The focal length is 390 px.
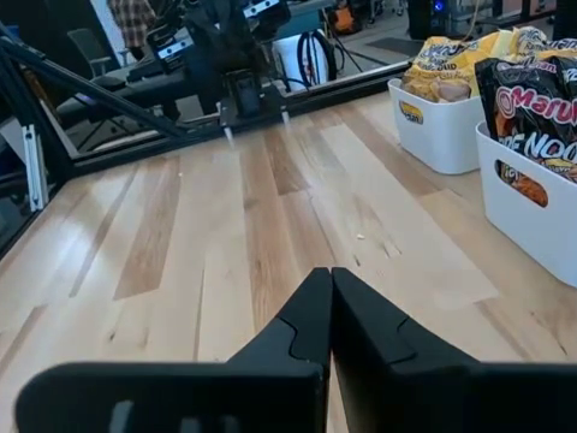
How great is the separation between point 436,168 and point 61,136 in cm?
61.8

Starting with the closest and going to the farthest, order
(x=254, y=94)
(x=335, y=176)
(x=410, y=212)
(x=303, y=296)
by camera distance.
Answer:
(x=303, y=296) < (x=410, y=212) < (x=335, y=176) < (x=254, y=94)

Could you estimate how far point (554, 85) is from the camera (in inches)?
9.54

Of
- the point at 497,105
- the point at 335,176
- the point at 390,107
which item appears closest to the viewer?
the point at 497,105

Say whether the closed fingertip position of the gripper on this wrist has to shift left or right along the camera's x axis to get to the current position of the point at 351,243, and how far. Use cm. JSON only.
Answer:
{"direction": "right", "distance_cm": 4.0}

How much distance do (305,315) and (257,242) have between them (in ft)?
0.944

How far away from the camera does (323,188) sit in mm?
417

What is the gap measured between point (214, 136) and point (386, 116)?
0.281 metres

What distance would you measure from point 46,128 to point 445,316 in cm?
68.8

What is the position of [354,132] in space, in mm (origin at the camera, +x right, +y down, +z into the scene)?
(89, -113, 527)

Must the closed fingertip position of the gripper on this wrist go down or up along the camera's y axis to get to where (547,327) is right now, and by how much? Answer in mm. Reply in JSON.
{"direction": "down", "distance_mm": 45}

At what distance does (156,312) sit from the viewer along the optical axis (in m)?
0.313

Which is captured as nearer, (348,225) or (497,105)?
(497,105)

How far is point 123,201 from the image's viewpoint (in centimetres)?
51.7

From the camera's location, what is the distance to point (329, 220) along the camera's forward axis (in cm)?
36.2

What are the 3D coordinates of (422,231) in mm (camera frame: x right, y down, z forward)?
(110, 12, 318)

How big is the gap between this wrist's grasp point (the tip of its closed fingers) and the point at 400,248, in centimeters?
21.1

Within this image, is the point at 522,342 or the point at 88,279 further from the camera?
the point at 88,279

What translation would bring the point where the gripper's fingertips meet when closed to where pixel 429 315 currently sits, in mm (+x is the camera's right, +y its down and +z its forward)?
(77, 44, 137)

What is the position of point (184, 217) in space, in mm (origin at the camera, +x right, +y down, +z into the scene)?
(-115, 1, 436)

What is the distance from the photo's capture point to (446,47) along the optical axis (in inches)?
16.09

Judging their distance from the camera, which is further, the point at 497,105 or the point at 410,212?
the point at 410,212

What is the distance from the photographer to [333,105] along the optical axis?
0.664 metres

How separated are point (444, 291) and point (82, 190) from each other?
54.1 centimetres

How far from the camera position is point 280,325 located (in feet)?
0.234

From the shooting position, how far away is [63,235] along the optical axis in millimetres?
472

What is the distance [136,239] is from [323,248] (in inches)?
8.24
